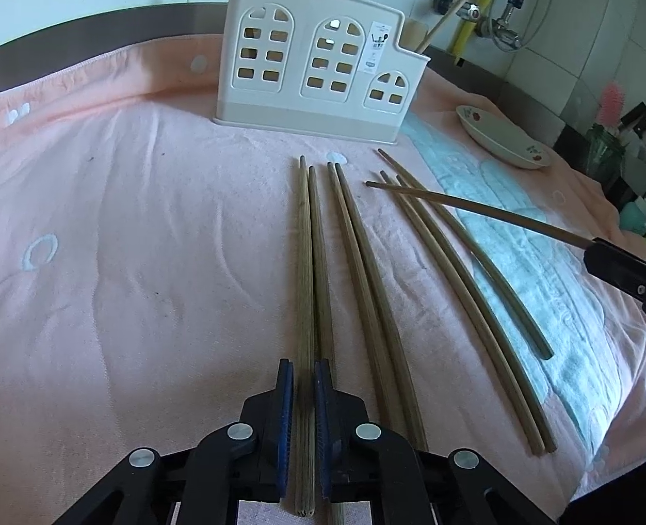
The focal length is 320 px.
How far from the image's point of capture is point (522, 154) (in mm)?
460

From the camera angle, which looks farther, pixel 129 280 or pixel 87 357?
pixel 129 280

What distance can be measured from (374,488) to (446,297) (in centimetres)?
14.2

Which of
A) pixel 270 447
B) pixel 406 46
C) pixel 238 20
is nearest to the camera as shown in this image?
pixel 270 447

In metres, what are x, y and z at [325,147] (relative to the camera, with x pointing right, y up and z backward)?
(0.003, 0.104, -0.275)

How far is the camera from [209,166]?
0.700ft

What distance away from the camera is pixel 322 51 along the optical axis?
23.0 centimetres

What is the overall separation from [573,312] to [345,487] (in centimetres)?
27.5

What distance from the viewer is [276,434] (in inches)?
2.95

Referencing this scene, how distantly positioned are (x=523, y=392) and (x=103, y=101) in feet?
1.437

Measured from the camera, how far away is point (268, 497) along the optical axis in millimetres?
60

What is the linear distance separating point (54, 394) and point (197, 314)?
0.077 metres

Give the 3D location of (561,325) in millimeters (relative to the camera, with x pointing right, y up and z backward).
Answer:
(195, -46, -201)

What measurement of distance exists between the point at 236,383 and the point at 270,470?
0.194ft

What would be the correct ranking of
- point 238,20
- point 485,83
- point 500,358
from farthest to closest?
point 485,83, point 238,20, point 500,358

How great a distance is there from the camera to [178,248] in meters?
0.157

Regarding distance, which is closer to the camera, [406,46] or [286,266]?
[286,266]

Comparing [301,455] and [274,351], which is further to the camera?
[274,351]

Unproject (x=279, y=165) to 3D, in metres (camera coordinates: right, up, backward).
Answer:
(-0.033, 0.074, -0.235)

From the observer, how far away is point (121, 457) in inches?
3.28

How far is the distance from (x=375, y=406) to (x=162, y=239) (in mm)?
138

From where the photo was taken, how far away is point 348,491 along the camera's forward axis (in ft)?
0.199

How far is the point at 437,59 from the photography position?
1.445 ft
